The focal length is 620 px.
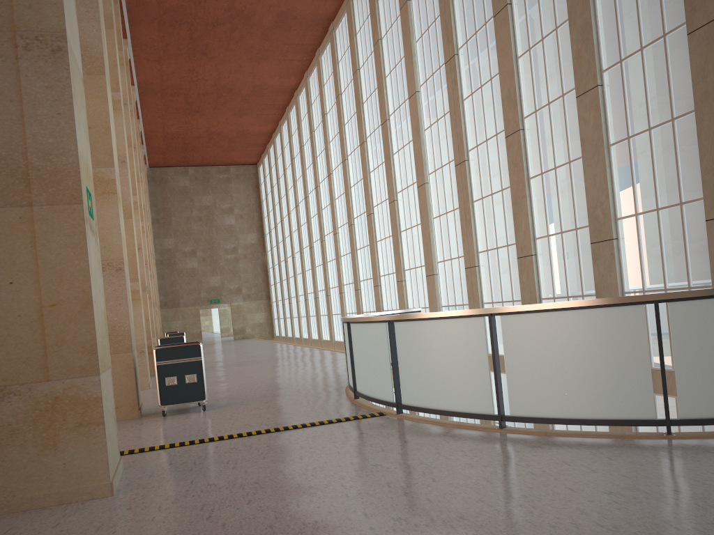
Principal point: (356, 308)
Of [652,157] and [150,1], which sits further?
[150,1]

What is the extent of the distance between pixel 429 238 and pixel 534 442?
53.1 ft

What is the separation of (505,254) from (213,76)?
27433mm

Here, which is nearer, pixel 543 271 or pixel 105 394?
pixel 105 394

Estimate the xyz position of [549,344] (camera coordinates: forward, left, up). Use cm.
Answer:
(832, -259, -49)

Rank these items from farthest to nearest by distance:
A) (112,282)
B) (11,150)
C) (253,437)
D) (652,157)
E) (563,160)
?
(563,160) → (112,282) → (652,157) → (253,437) → (11,150)

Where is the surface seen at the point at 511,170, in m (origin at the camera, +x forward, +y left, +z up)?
(17.70, -4.43, 3.95)

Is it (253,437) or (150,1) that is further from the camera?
(150,1)

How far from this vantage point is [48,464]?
7210 mm

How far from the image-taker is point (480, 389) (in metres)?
9.13

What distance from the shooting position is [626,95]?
13365 mm

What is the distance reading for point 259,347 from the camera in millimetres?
41429

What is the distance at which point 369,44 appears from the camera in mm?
28311

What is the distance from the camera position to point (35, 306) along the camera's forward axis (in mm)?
7246

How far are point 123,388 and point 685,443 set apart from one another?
36.3 ft

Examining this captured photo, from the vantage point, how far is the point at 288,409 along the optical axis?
41.8 ft

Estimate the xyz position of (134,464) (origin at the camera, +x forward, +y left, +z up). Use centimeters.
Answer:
(901, 325, -228)

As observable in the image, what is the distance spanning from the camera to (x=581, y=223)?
15207mm

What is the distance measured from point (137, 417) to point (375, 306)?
1799cm

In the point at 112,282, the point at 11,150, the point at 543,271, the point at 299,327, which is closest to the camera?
the point at 11,150

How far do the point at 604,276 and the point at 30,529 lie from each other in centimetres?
1250

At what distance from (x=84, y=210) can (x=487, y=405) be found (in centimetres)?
604

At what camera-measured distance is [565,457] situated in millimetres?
7121
